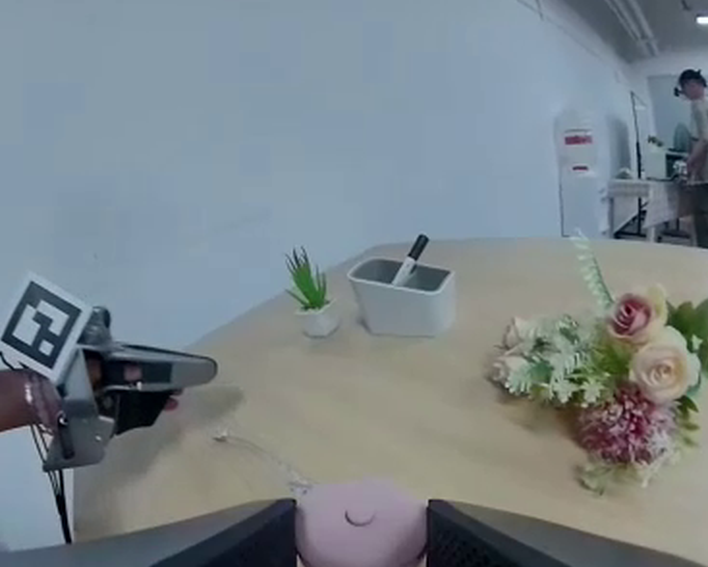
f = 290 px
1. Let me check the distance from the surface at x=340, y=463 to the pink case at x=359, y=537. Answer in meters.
about 0.132 metres
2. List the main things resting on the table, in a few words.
Potted plant, container with marker, flowers, pink object, thin cord
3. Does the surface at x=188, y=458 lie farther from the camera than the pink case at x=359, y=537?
yes
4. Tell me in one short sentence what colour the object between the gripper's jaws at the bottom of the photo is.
It is pale pink.
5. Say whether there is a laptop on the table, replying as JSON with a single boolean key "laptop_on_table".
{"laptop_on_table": false}
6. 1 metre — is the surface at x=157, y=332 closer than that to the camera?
yes
